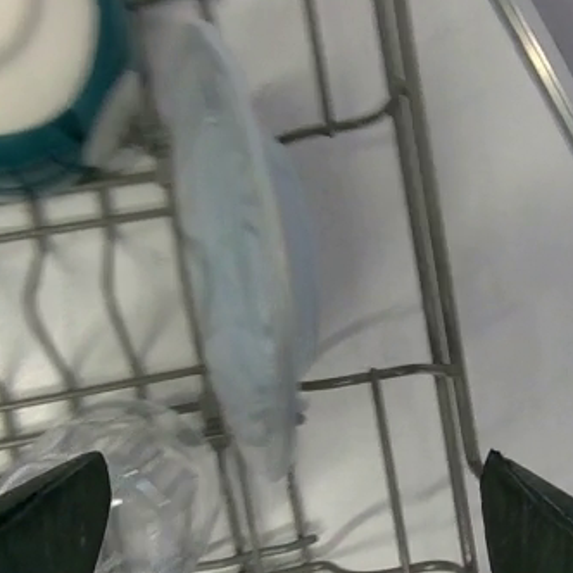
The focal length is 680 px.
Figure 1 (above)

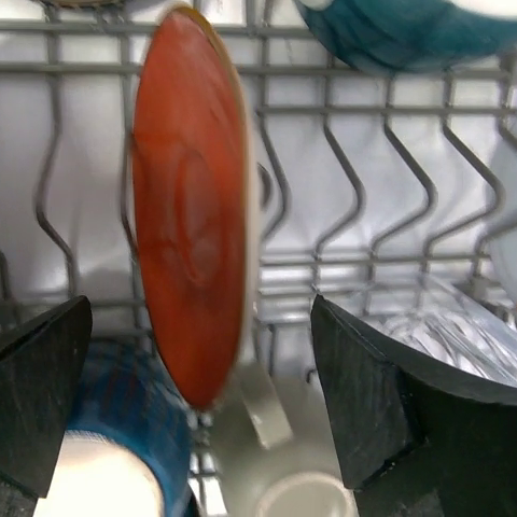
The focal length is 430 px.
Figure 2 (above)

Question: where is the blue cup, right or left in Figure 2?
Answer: Right.

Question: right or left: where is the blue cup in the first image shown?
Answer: Left.

